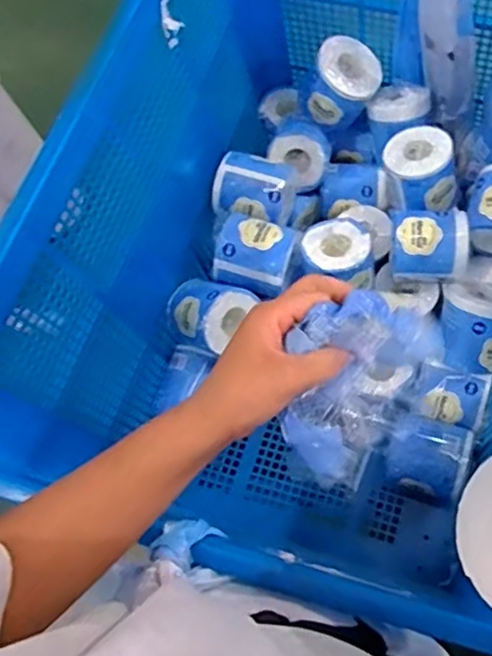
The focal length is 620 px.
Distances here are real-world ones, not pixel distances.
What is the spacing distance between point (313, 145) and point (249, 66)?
7.32 inches

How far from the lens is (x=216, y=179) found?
968 mm

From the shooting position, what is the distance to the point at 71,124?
2.194 ft

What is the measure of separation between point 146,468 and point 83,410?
0.450m

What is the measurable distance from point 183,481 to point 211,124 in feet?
2.285

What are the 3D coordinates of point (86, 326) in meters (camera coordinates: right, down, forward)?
(-0.187, -0.004, 0.802)

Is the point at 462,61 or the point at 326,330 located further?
the point at 462,61

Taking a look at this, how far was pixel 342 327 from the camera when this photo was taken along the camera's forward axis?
397 mm

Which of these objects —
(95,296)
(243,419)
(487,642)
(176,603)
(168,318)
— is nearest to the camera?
(176,603)

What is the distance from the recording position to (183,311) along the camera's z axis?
94.1cm

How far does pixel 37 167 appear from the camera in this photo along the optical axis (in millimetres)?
658

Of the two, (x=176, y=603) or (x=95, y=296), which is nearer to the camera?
(x=176, y=603)

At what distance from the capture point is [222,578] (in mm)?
491

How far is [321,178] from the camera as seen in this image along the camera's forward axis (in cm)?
103.3

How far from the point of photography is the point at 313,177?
1.025m

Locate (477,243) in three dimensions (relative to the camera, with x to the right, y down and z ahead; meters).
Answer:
(0.349, -0.128, 0.890)

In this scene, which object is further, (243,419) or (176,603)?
(243,419)

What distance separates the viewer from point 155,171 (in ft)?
2.811

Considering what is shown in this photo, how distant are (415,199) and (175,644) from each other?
768mm

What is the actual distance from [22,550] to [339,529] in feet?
2.125

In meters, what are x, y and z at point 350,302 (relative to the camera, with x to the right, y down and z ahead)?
(0.069, -0.017, 0.396)

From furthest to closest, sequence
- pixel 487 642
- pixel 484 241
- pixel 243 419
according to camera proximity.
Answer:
pixel 484 241 > pixel 487 642 > pixel 243 419

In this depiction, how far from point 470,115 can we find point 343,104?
226mm
